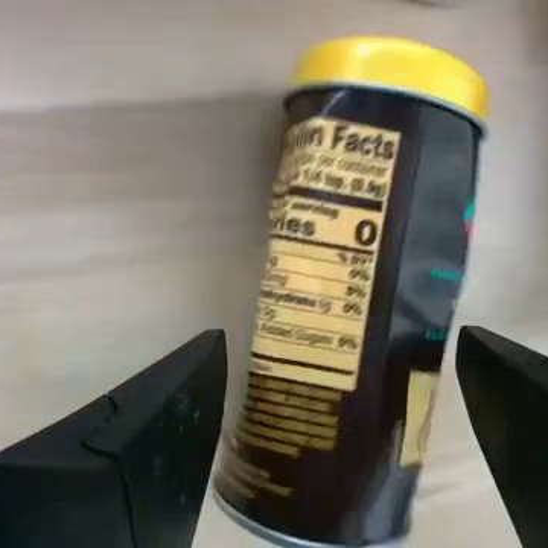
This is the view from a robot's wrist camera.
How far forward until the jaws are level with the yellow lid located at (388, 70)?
1.0 centimeters
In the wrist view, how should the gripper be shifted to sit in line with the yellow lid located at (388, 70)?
right 0.6 centimeters, up 5.8 centimeters
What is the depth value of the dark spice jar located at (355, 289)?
9.7 centimeters
